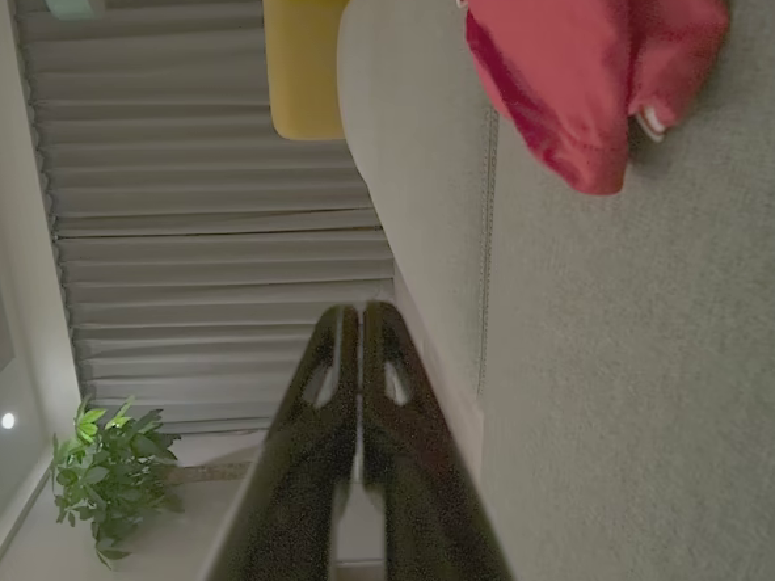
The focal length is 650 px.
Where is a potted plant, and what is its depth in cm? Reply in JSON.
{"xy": [117, 459], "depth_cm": 340.9}
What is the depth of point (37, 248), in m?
3.786
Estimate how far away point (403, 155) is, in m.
0.873
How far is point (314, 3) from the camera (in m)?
2.623
